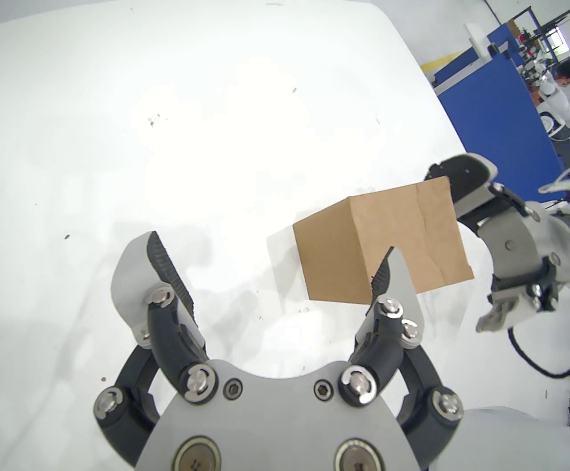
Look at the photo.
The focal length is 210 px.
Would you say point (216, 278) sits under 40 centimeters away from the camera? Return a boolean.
True

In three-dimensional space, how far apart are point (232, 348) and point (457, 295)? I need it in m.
Approx. 0.395 meters

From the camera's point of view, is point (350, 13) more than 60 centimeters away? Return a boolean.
False

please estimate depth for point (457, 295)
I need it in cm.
Approx. 35.6 centimeters

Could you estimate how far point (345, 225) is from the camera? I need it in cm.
Approx. 15.6 centimeters

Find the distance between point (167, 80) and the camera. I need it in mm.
Approx. 187 millimeters

